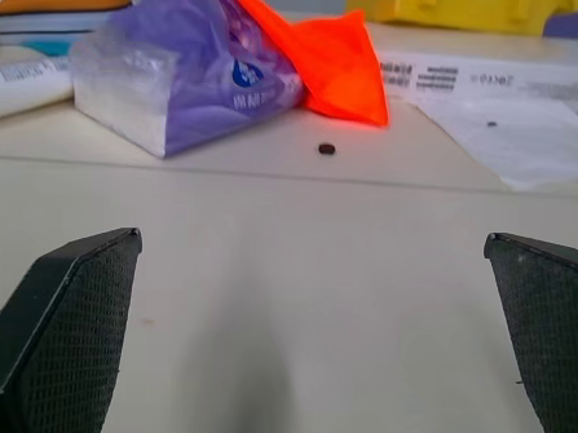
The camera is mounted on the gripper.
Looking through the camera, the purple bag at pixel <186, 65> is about 27.9 centimeters away.
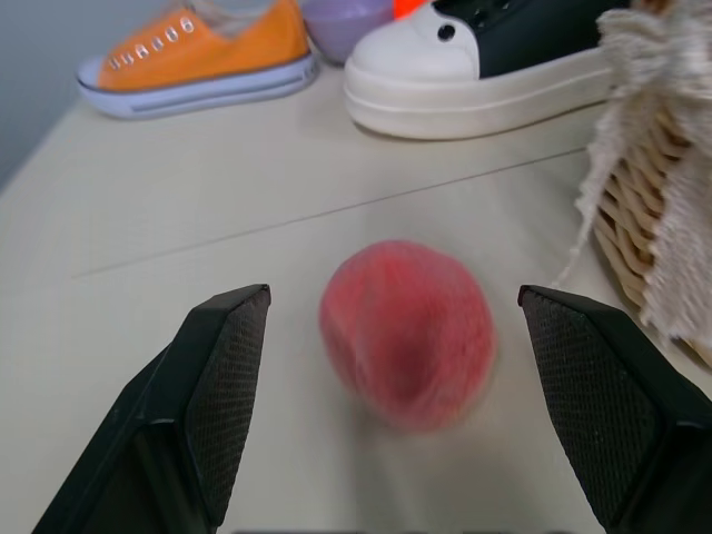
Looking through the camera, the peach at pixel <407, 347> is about 13.5 centimeters away.
